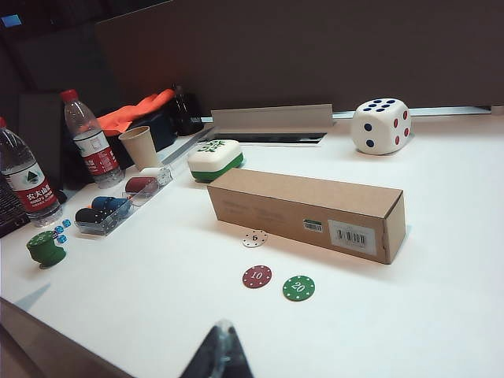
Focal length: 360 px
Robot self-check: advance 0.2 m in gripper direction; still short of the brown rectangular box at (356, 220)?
yes
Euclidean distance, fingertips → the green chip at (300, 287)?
The gap is 0.348 m.
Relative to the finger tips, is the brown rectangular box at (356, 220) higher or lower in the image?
The brown rectangular box at (356, 220) is higher in the image.
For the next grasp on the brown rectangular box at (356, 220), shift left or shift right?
The brown rectangular box at (356, 220)? right.
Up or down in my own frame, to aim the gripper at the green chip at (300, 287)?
To aim directly at the green chip at (300, 287), the end effector must shift, in its own frame, down.
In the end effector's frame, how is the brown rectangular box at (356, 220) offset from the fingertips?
Move the gripper 0.121 m right, 0.172 m down and 0.281 m forward.
